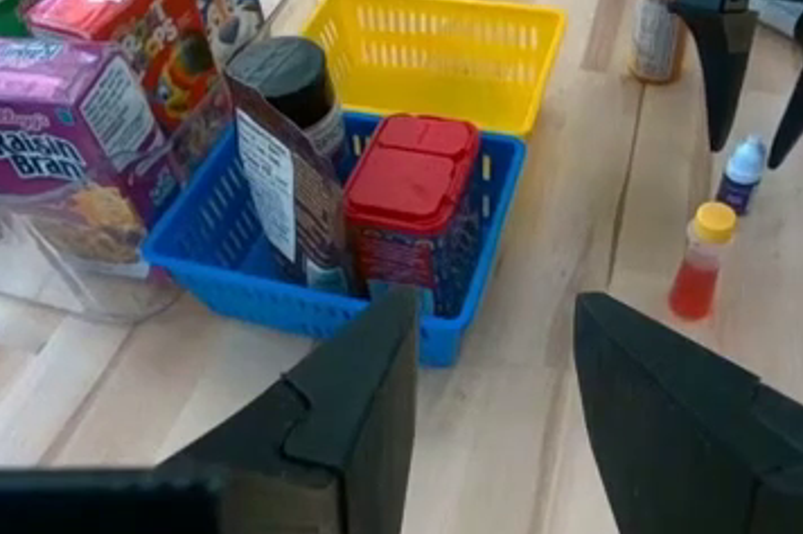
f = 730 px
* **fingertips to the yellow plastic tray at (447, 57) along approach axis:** 37.2 cm
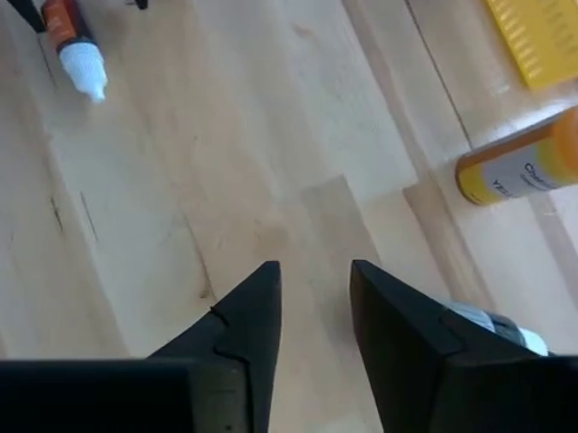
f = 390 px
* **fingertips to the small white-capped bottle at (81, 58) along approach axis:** 9.3 cm
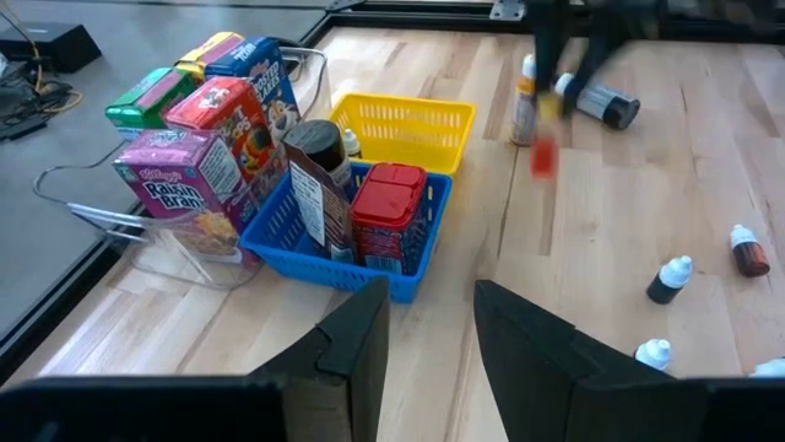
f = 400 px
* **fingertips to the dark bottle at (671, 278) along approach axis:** 16.0 cm
